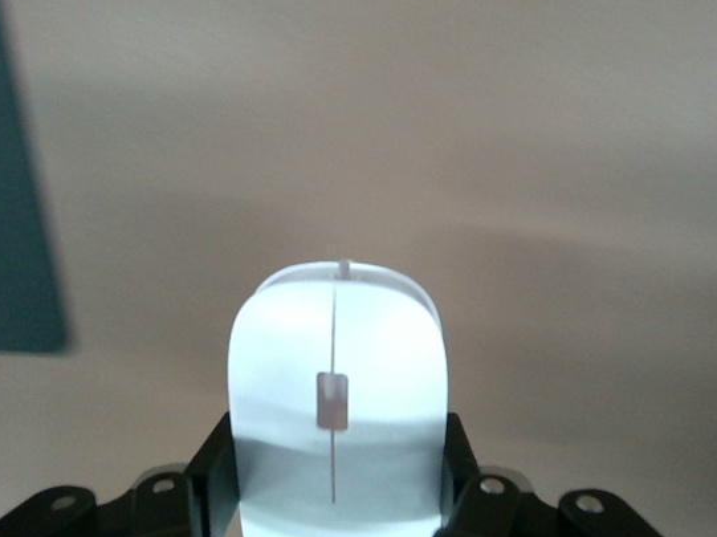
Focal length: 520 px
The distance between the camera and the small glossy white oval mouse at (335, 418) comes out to 12.7cm.
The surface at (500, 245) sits 25.4cm from the camera.
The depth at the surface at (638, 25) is 21.9cm.
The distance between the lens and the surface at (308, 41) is 23.8cm.
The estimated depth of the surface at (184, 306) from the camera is 28.6cm.
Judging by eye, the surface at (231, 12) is 23.9cm from the camera.
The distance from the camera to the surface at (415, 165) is 24.8cm.
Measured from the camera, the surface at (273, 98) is 24.7cm away.
